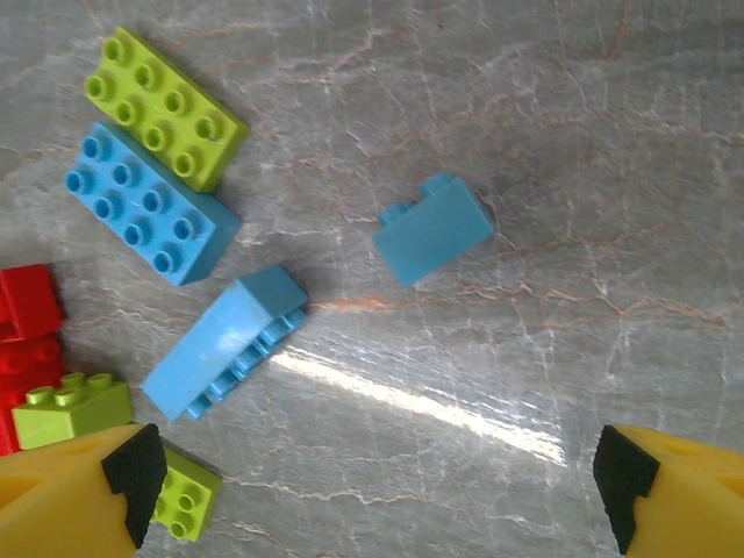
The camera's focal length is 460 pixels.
If someone viewed this photo upside down, would the lime brick at column 163, row 107 look higher than the long blue brick at column 227, row 343 to them?
A: no
B: yes
Answer:
A: no
Scanning the image from left to right, is the small blue brick at column 433, row 229 passed before the long blue brick at column 227, row 343?
A: yes
B: no
Answer:
B: no
Which way must the camera pan, right or left, for the flat blue brick at column 145, row 215 to arrive at the middle of the frame?
A: right
B: left
Answer:
B: left
In the camera image, which way should you move to go from the small blue brick at column 433, row 229 toward the long blue brick at column 227, row 343, left or right?
A: right
B: left
Answer:
B: left
If the lime brick at column 163, row 107 had to be moved to sit on the centre marker, should it go left or right?
A: right
B: left
Answer:
A: right
If the gripper pushed the flat blue brick at column 145, row 215 sideways away from itself, which way would the flat blue brick at column 145, row 215 slide, right or left, from the camera's view?
A: right
B: left
Answer:
B: left
